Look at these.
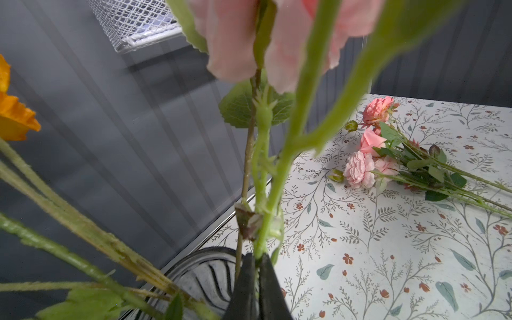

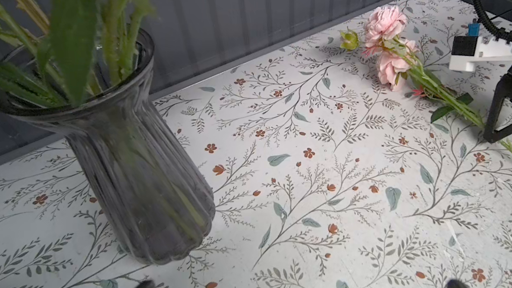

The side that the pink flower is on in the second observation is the right.
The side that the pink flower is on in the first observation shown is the right.
